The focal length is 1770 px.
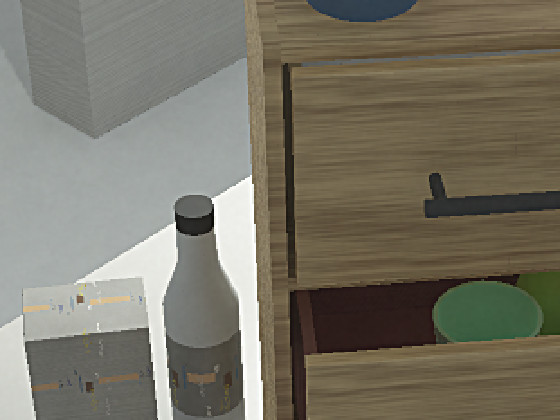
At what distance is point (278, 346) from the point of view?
113.4 centimetres

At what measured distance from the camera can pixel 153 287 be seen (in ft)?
5.39

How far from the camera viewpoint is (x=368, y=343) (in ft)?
4.26

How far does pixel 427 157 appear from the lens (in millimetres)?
1041

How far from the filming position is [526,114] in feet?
3.37

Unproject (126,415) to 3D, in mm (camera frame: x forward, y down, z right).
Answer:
(1398, 160, -119)

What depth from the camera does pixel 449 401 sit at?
3.542 feet

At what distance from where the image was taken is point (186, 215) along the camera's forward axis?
1344 mm

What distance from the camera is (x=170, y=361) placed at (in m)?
1.43

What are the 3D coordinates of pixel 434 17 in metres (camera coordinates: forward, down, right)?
(1.027, -0.112, 0.090)

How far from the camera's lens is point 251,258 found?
1673 mm
